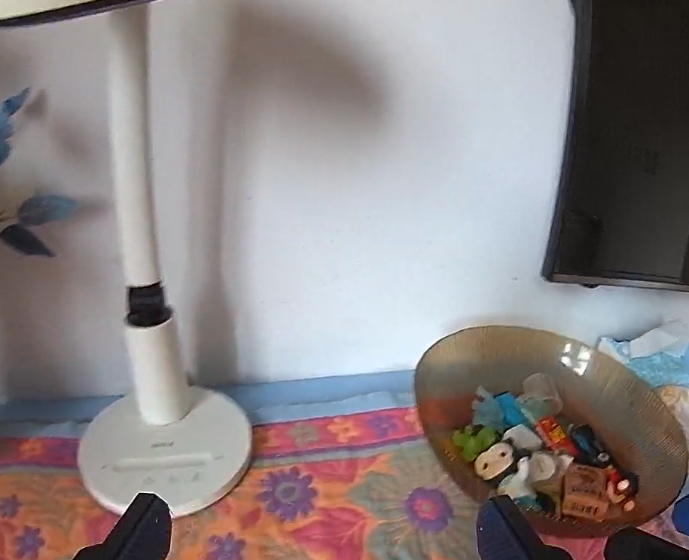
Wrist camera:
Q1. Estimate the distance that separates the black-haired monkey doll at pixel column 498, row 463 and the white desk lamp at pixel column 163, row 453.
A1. 28.4 centimetres.

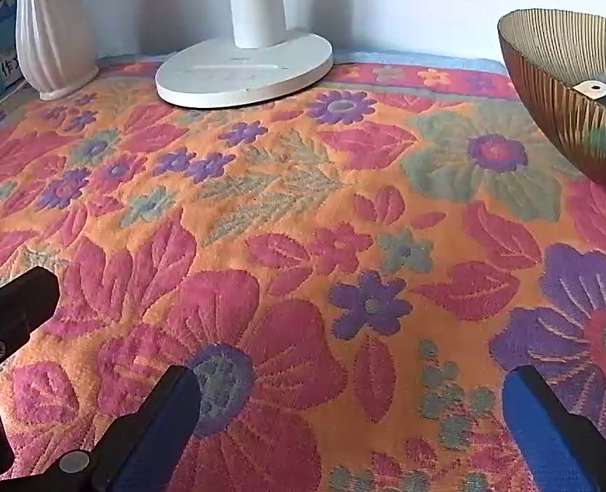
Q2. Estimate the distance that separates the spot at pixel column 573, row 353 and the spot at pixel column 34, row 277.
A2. 19.6 centimetres.

